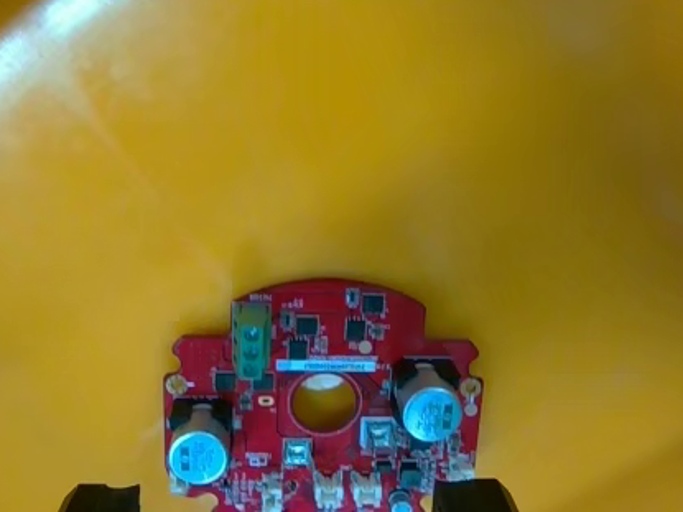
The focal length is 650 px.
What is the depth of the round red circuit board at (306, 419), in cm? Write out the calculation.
Actual size ≈ 9.1 cm
Edges: (167, 419), (479, 419)
Apparent size = 479 − 167 = 312 px
Depth = focal length × actual size / apparent size = 650 × 9.1 / 312 = 19.0 cm
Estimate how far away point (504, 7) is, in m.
0.153
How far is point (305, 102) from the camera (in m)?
0.160
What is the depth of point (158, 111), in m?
0.160
